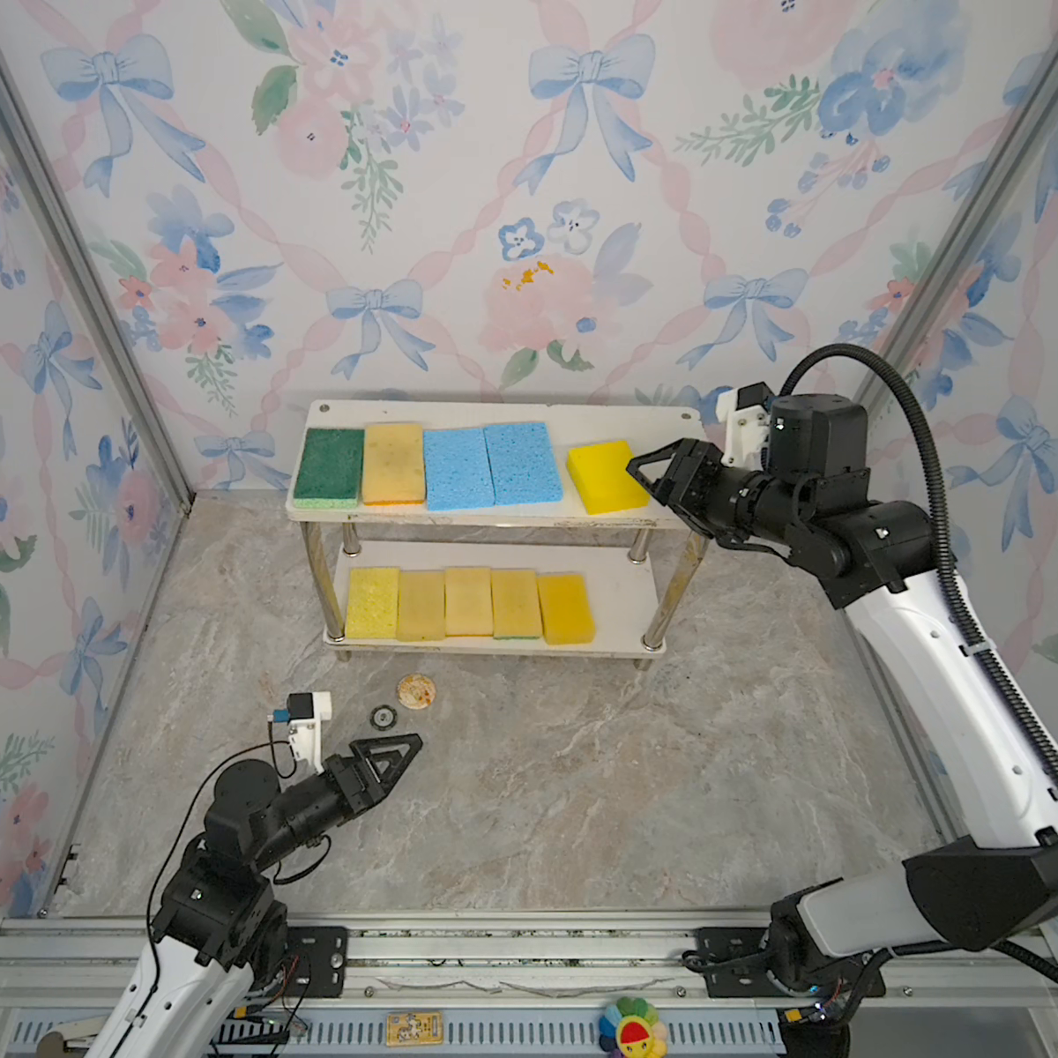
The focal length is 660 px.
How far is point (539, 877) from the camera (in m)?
0.82
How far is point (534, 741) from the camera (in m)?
0.93
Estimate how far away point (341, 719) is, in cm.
94.8
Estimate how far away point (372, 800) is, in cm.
65.4
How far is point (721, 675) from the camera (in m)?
1.00
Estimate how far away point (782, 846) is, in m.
0.84
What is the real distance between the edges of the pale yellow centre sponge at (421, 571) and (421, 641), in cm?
11.1
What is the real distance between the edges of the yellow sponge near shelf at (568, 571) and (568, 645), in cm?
11.4
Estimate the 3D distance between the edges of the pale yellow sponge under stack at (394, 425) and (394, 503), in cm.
11.1
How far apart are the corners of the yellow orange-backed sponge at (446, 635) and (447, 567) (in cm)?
11.1
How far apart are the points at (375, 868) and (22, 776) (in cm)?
45.0
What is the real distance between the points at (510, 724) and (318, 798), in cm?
35.2
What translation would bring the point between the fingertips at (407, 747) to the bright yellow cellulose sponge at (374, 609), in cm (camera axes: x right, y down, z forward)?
-6.8, -14.1, 22.4
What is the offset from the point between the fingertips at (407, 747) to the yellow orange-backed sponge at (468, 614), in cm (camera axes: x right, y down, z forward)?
7.2, -13.5, 21.1
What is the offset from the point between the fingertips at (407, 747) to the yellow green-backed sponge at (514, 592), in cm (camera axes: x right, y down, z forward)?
14.1, -16.7, 23.7
